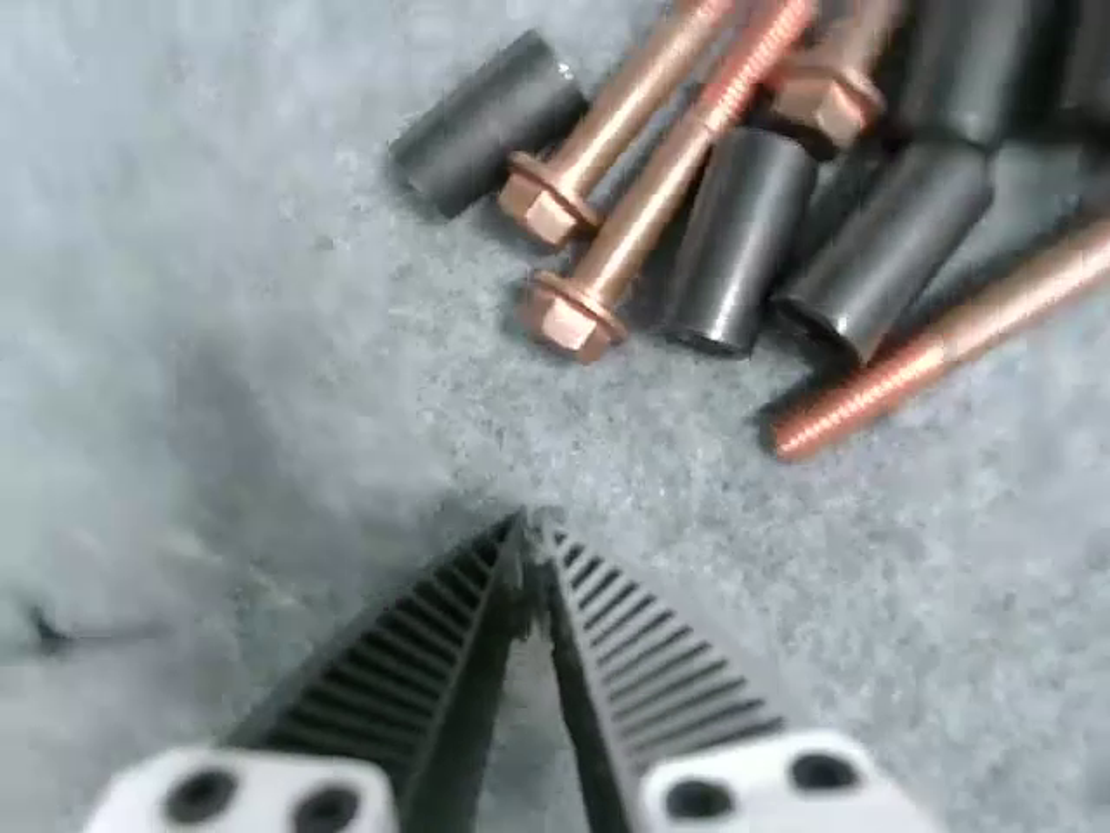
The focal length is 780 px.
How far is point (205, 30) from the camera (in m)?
0.16
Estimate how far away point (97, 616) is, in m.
0.17
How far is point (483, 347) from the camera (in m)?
0.15
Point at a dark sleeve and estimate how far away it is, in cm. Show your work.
Location: (743, 236)
Endpoints: (697, 345), (776, 134)
Size in the image = sqrt((776 - 697)**2 + (345 - 134)**2) = 225 px
Physical size ~ 3.4 cm
Depth = focal length * physical size / size in the image = 780 * 3.4 / 225 = 11.8 cm
